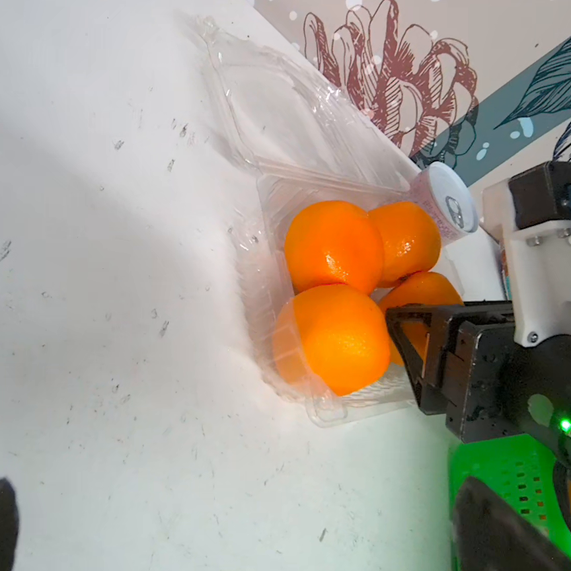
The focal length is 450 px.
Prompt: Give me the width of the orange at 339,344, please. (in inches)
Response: ~2.8 in

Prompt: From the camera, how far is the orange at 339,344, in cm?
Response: ~26.5 cm

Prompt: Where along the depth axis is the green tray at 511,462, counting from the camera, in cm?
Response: ~31.9 cm

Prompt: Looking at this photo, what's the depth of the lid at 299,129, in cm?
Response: ~44.5 cm

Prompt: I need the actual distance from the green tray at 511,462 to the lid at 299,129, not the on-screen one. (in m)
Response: ~0.313 m

